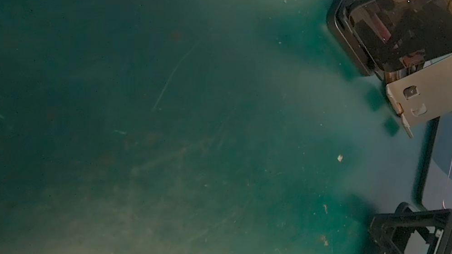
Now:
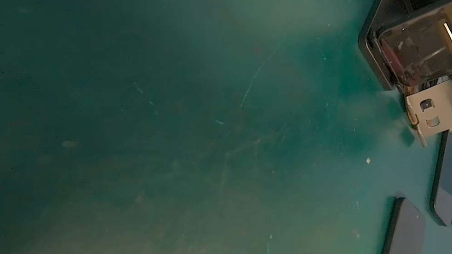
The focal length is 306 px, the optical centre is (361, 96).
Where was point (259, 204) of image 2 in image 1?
[186, 226]
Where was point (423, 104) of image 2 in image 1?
[407, 91]
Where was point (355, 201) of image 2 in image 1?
[323, 204]
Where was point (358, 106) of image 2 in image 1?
[326, 96]
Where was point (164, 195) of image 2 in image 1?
[32, 234]
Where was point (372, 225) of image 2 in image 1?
[345, 228]
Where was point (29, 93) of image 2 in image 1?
out of view
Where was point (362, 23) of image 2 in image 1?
out of view
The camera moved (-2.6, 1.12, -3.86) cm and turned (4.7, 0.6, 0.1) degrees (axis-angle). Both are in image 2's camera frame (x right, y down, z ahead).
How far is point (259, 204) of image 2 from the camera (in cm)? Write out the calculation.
In image 1: (186, 226)
Lens distortion: small, but non-square pixels can throw off triangulation
Estimated depth ≈ 18.1 cm
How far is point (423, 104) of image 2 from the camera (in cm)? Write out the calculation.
In image 1: (407, 91)
Lens distortion: small
Without the rotation = (407, 91) rotated by (-4.7, -0.6, -0.1) degrees = (404, 116)
Disparity in x = 404 - 423 = -19 px
Pixels from centre = 404 - 361 = 43 px
Depth = (focal length * move right - pixels from centre * move ahead) / disparity = (306 * (-2.6) - 43 * (-3.86)) / (-19) = (-795.6 - (-165.98)) / (-19) = -629.62 / (-19) = 33.1 cm
